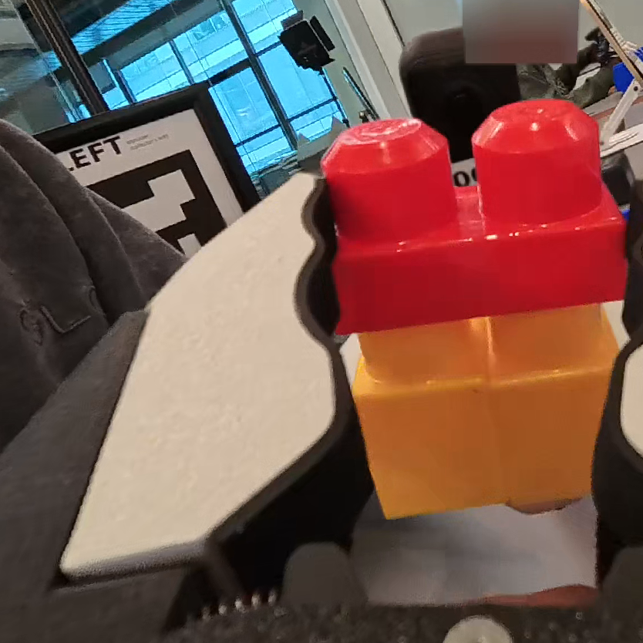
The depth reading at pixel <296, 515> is 7.4 cm.
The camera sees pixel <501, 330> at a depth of 13.5 cm.
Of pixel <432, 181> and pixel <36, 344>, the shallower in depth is pixel <432, 181>.
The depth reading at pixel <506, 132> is 11.3 cm.
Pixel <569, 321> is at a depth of 12.9 cm.
